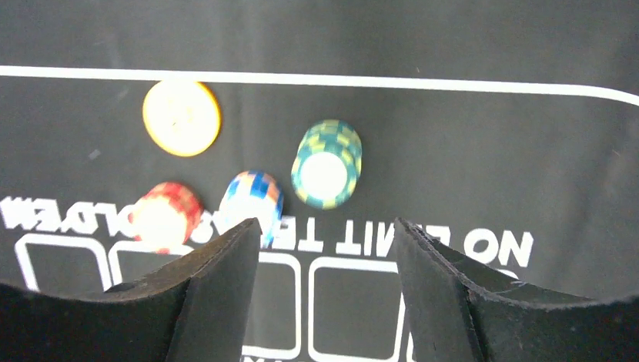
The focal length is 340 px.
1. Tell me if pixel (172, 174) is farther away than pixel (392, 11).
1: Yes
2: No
1
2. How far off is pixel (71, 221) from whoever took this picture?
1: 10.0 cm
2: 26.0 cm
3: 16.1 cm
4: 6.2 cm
2
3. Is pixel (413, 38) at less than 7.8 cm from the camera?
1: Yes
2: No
2
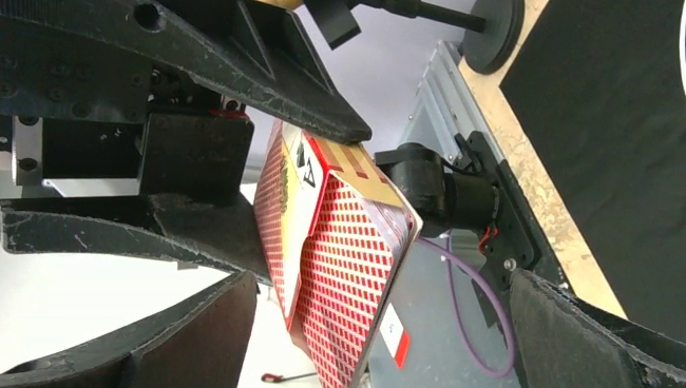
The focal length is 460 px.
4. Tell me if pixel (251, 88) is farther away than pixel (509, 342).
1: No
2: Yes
1
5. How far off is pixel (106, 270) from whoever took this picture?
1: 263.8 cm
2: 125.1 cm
1
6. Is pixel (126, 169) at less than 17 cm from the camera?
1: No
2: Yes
1
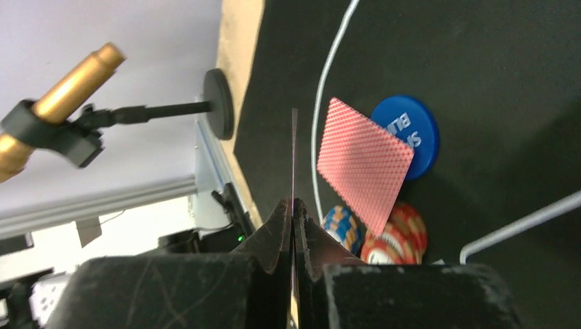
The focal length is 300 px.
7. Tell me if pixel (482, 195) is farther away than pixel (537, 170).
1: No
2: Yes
2
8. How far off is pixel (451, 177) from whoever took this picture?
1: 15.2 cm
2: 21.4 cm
1
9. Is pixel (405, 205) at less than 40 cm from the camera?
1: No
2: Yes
2
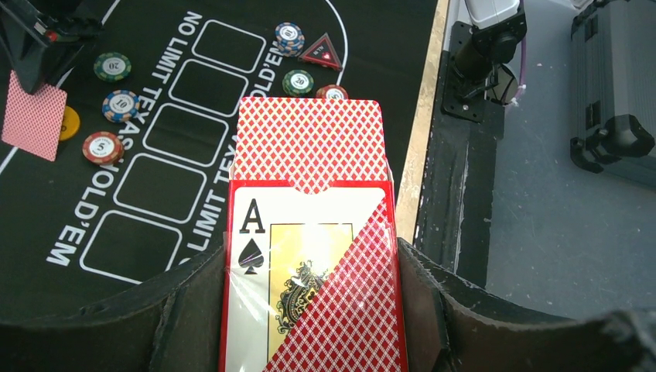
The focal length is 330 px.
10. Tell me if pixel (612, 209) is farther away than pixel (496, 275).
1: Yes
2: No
1
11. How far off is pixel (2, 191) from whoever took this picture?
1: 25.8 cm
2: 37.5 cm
2
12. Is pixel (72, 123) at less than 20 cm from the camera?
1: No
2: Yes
1
